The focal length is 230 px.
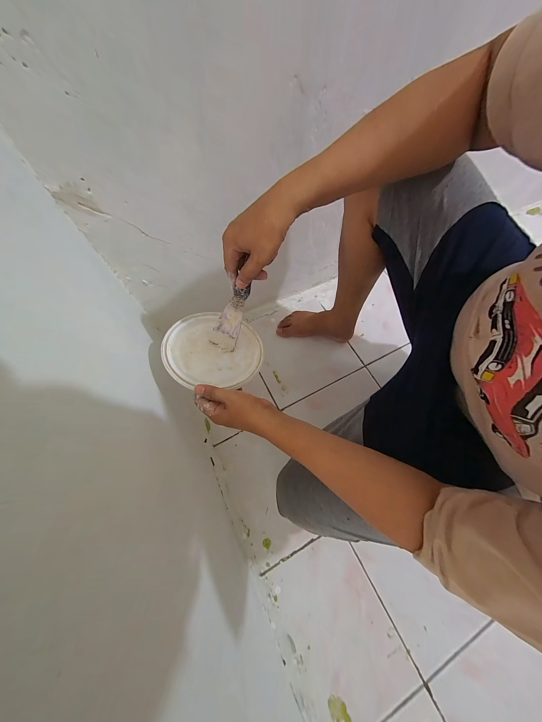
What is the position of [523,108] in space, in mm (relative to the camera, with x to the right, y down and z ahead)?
(223, -223, 202)

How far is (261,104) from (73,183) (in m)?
0.29

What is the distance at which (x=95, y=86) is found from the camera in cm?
25.5

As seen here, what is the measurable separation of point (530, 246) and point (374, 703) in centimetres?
88.6

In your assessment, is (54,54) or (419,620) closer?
(54,54)

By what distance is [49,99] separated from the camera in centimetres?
24.8

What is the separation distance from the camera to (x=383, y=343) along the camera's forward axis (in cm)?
73.5

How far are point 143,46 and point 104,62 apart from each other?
0.146 ft

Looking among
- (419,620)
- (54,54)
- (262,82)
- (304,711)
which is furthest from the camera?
(419,620)

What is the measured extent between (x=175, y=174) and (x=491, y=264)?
1.777 feet

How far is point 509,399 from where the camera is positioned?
0.23 m

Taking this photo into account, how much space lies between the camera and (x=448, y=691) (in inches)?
18.24

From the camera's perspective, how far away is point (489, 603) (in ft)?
0.64

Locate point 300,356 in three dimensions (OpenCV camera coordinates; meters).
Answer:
(0.093, -0.014, 0.720)

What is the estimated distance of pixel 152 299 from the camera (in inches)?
21.41

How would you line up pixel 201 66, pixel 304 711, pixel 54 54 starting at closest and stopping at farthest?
pixel 54 54 < pixel 201 66 < pixel 304 711

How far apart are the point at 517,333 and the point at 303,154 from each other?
1.400 feet

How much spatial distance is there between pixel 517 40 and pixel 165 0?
32.5 cm

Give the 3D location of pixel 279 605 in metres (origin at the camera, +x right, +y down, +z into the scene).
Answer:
(0.018, 0.525, 0.490)

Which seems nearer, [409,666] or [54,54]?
[54,54]

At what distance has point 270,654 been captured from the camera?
0.46 meters

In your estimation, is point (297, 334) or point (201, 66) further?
point (297, 334)

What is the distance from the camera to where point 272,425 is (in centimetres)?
33.0
